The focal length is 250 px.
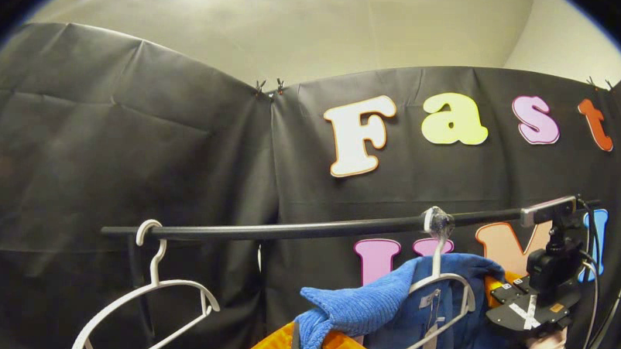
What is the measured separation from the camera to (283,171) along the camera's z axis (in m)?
0.933

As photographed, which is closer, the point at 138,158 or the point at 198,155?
the point at 138,158

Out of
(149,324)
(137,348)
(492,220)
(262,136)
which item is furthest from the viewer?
(262,136)

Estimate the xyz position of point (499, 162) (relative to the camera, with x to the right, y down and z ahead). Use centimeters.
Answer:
(59.8, -7.2, 62.1)

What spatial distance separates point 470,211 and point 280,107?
851mm

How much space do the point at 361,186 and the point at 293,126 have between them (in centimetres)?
39.6

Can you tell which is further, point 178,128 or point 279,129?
point 279,129

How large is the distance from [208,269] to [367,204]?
0.535 m

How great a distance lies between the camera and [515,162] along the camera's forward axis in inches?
23.51

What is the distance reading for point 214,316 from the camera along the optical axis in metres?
0.561

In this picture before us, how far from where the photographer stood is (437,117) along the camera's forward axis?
746mm

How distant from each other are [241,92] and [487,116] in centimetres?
90.0

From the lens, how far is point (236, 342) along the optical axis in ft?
1.920

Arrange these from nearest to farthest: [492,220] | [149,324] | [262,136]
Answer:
[149,324] → [492,220] → [262,136]

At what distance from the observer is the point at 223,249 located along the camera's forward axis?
0.679m

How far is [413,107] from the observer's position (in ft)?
2.602

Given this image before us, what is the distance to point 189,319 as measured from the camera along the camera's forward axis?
1.587 feet

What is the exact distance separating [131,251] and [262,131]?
31.40 inches

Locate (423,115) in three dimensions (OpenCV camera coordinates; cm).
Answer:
(38.4, -24.1, 77.0)

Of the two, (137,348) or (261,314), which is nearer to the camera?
(137,348)

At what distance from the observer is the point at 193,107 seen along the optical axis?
67.2 centimetres

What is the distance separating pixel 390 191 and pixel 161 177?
2.158ft

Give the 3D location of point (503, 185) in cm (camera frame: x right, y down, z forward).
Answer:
(59.6, 1.1, 59.7)
